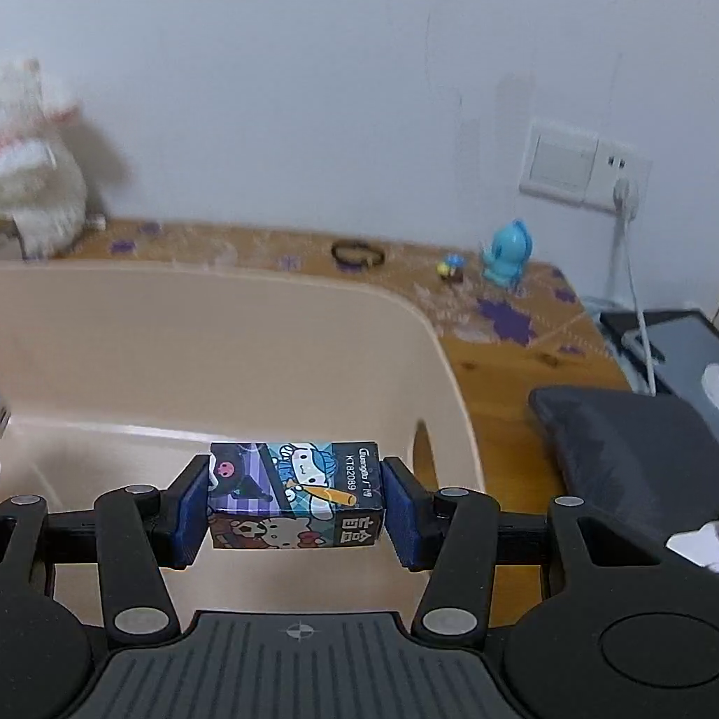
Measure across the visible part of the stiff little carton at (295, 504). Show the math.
Physical span ≈ 2.8 cm
Edges: (295, 442), (296, 547)
Apparent span = √((296 - 295)² + (547 - 442)²) = 105 px
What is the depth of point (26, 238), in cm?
49.1
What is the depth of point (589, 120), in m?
0.499
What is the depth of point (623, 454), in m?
0.273
